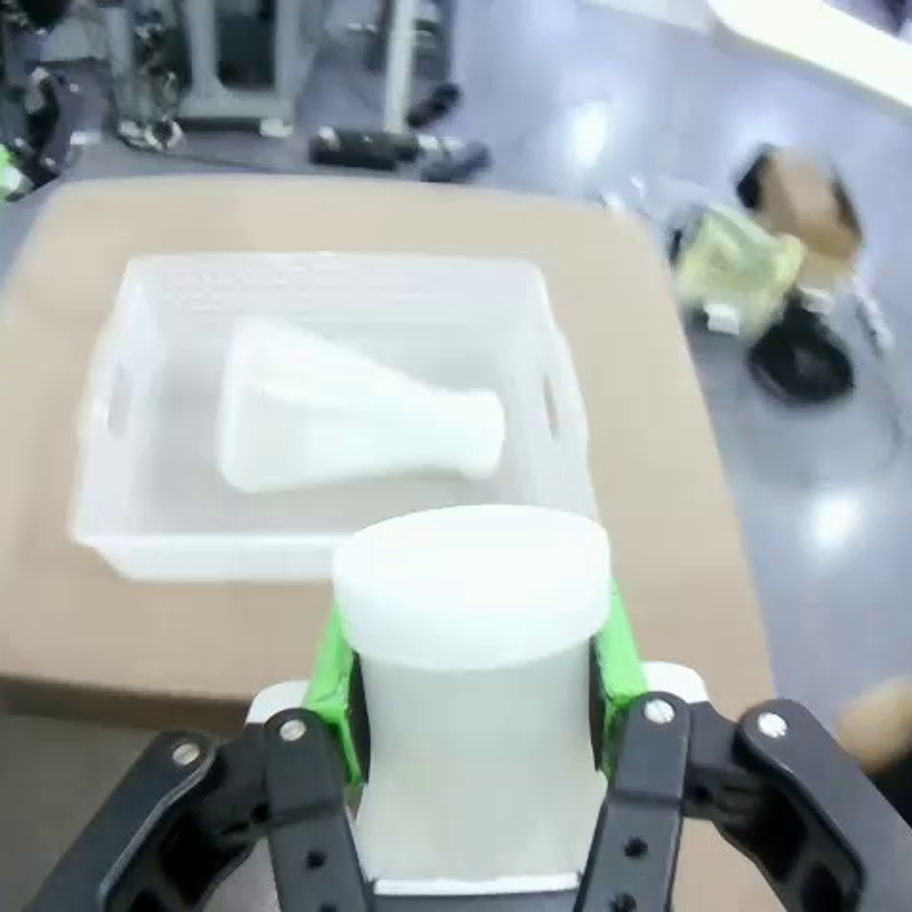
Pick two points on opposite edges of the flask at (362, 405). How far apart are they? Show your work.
Real span ≈ 17.0 cm
Edges: (221, 405), (502, 405)
Span in the image = 502 - 221 = 281 px
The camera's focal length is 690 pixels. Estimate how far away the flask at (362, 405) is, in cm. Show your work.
Distance from the camera = focal length * real span / span in the image = 690 * 17.0 / 281 = 41.7 cm
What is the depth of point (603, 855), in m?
0.07
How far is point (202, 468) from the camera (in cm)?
43.2
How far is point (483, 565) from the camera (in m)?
0.12
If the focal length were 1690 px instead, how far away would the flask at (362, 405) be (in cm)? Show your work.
Distance from the camera = focal length * real span / span in the image = 1690 * 17.0 / 281 = 102.2 cm
